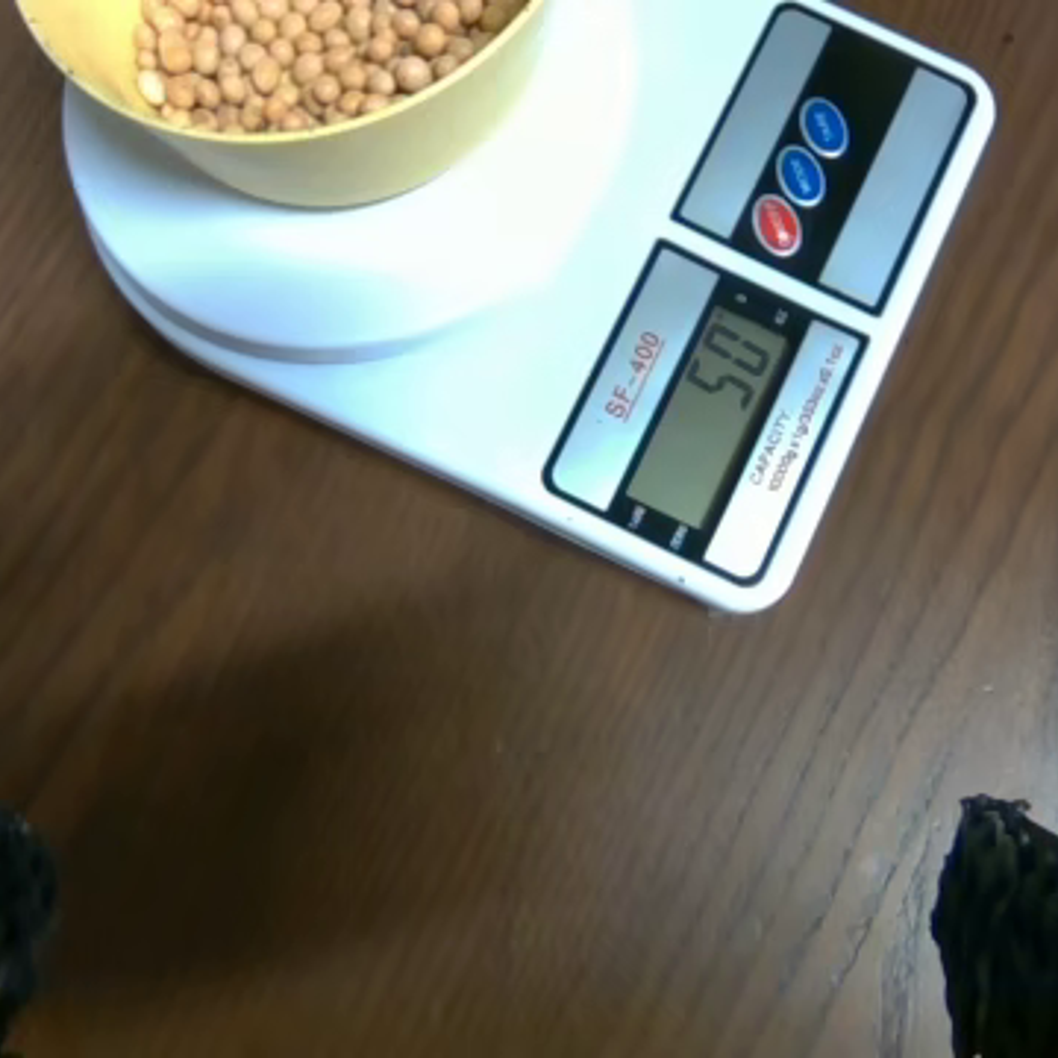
Depth reading at the red button @ (774, 218)?
23.0 cm
width of the display?
1.9 cm
Length of the display?
5.0 cm
What's the camera depth reading for the pale-yellow bowl?
19.4 cm
Give the 3D distance separating the pale-yellow bowl @ (357, 163) and the blue button @ (827, 130).
11.9 cm
